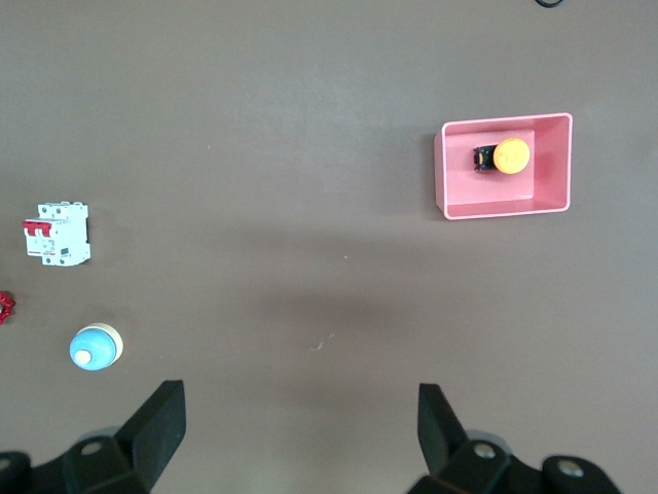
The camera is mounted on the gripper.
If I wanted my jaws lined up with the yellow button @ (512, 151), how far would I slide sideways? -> 21 centimetres right.
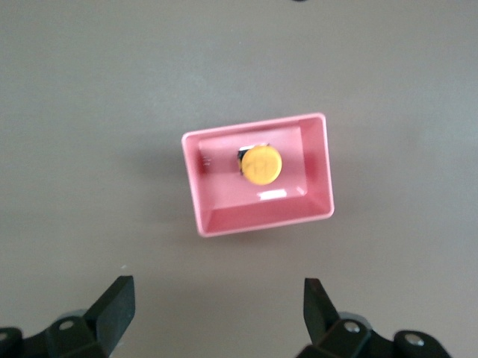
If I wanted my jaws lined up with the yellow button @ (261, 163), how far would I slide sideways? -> 3 centimetres right.
